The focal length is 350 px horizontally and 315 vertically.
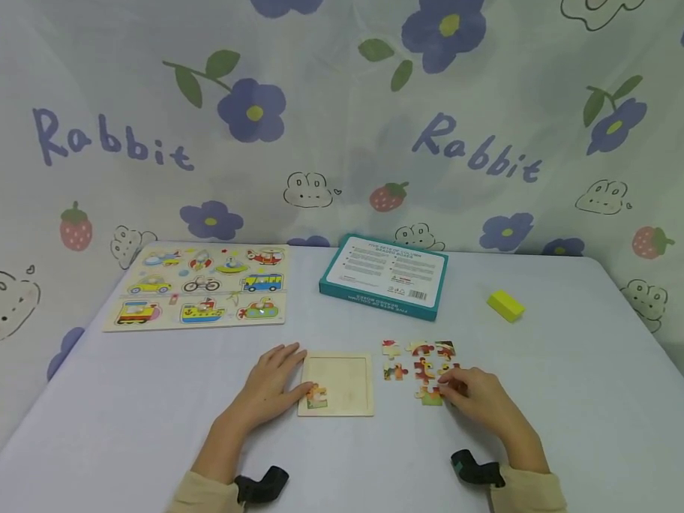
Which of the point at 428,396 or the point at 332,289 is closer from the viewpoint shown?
the point at 428,396

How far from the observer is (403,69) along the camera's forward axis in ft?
1.63

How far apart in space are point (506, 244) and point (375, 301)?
35.4cm

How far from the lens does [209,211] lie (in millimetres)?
705

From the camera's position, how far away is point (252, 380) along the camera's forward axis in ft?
1.63

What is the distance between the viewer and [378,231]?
73.7 cm

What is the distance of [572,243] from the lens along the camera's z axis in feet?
2.66

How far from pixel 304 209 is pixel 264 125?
0.630 ft

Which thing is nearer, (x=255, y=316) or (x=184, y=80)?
(x=184, y=80)

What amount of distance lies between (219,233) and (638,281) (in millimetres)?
865

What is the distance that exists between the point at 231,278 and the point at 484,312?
1.594ft

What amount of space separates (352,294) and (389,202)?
0.703 ft

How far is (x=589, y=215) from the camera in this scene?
742mm

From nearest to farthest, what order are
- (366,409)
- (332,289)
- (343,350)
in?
(366,409), (343,350), (332,289)

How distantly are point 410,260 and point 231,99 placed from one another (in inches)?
17.22

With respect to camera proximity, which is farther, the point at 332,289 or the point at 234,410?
the point at 332,289

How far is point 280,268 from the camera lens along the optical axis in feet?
2.31

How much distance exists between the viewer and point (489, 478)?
412 mm

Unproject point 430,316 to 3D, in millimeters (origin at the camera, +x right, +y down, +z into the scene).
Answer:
(159, 120, 613)

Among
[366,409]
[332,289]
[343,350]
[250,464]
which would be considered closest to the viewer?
[250,464]

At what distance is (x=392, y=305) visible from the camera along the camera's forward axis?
2.046 feet

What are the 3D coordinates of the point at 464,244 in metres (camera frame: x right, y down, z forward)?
(0.272, -0.030, 0.759)

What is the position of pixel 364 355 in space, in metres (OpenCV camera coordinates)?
(0.037, 0.180, 0.566)
